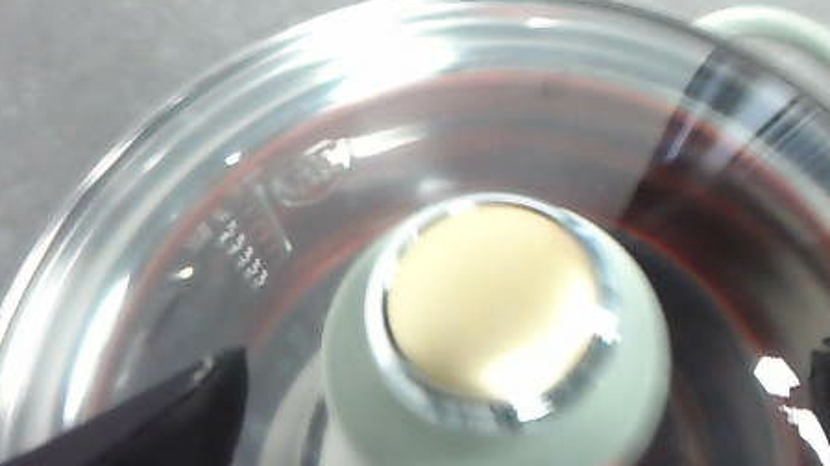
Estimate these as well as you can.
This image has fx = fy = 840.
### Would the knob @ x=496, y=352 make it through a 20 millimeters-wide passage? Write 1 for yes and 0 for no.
0

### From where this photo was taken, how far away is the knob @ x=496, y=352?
149 millimeters.

